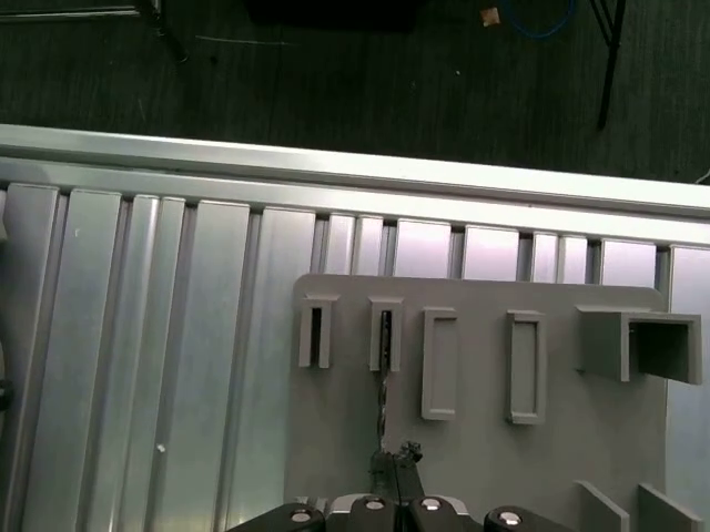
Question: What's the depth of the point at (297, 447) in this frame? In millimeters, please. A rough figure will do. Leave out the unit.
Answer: 244

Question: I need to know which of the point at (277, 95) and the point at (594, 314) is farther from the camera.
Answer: point at (277, 95)

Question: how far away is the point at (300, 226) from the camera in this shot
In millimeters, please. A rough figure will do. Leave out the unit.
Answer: 256

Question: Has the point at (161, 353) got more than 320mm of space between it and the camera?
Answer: No.

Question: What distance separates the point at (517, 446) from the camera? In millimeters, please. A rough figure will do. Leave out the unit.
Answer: 241

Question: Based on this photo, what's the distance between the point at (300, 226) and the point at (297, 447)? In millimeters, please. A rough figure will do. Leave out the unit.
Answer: 124

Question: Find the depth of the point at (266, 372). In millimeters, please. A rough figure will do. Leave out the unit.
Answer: 251

